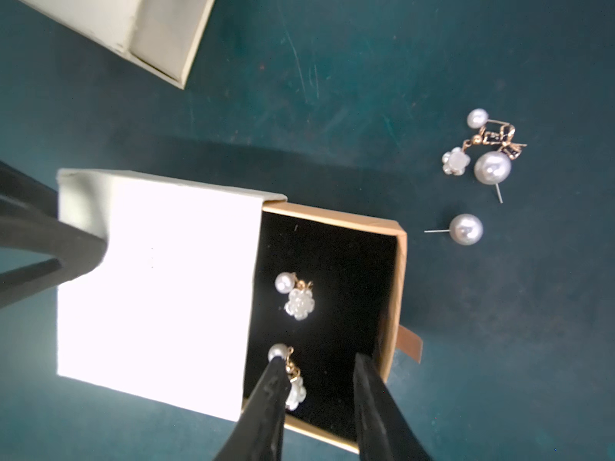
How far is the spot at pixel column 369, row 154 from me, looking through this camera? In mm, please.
About 124 millimeters from the camera.
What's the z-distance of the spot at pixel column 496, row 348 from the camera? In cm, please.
Estimated at 12.4 centimeters.
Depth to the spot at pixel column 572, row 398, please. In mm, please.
Estimated at 124 millimeters.
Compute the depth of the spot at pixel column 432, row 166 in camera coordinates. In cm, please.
The camera is 12.0 centimeters from the spot at pixel column 432, row 166.
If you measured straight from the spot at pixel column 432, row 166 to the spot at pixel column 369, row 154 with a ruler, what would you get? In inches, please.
Best guess: 1.2 inches.
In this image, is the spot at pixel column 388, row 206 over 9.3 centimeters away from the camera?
Yes.
